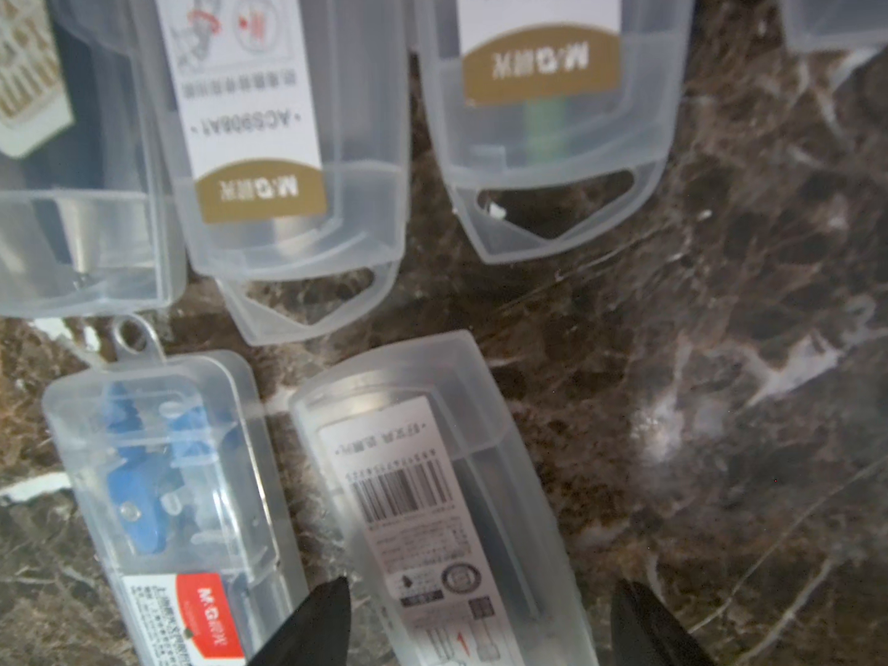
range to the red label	0.101m
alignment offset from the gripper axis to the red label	Left 0.067m and down 0.007m
